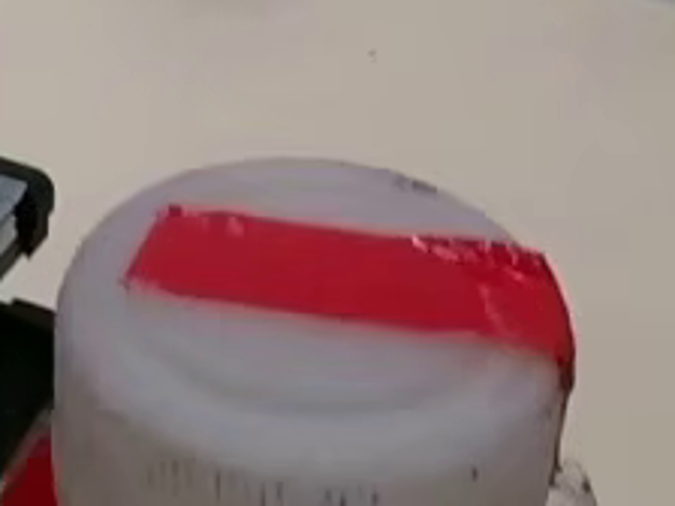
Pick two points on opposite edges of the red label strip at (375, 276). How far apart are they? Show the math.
True span ≈ 3.3 cm
Opposite edges: (148, 233), (568, 313)
Span in pixels = √((568 - 148)² + (313 - 233)²) = 428 px
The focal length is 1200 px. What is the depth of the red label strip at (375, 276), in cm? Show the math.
Depth = focal length · true span / span in pixels = 1200 · 3.3 / 428 = 9.3 cm
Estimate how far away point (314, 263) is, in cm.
9.0
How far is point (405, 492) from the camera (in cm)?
8.3
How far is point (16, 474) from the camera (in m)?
0.107
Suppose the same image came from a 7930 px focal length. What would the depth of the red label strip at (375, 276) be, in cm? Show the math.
Depth = focal length · true span / span in pixels = 7930 · 3.3 / 428 = 61.1 cm
